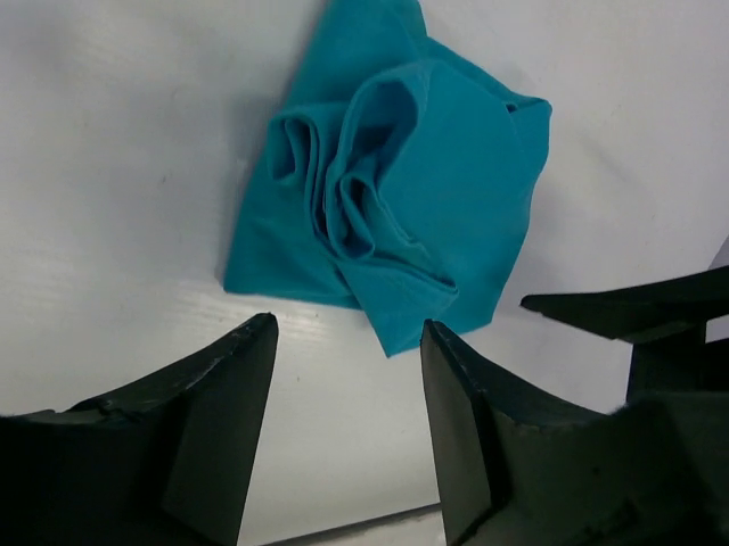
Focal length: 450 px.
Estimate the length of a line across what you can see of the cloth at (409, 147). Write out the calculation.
Physical size: about 16.6 cm
Opposite edges: (346, 306), (449, 50)
Size in the image = sqrt((449 - 346)^2 + (306 - 50)^2) = 276 px
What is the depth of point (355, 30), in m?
0.204
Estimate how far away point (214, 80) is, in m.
0.207
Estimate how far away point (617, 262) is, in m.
0.517
